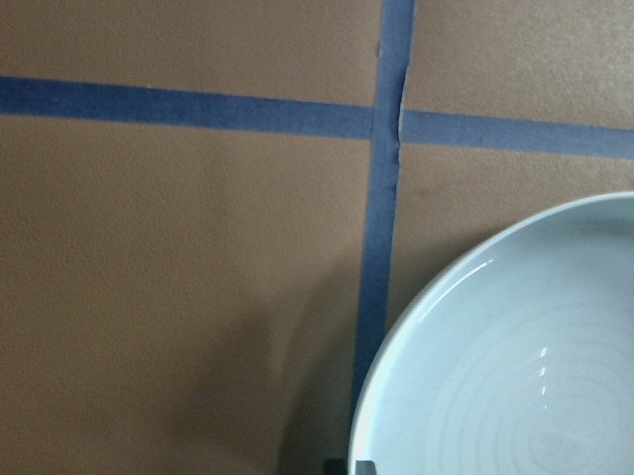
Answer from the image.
(1) What distance separates the outer pale blue plate at pixel (515, 367) from the camera?
Solution: 16.8 centimeters
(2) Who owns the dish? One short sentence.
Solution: The photo can't tell me who owns the dish.
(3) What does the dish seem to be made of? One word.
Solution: Ceramic
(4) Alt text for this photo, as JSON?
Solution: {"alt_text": "Part of a pale round dish on a brown surface crossed by blue lines"}
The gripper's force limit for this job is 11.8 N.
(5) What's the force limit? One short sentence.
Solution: The gripper's force limit is 11.8 N.
(6) Of the spot at pixel (155, 47) and the spot at pixel (545, 409), which one is farther from the camera?
Solution: The spot at pixel (545, 409)
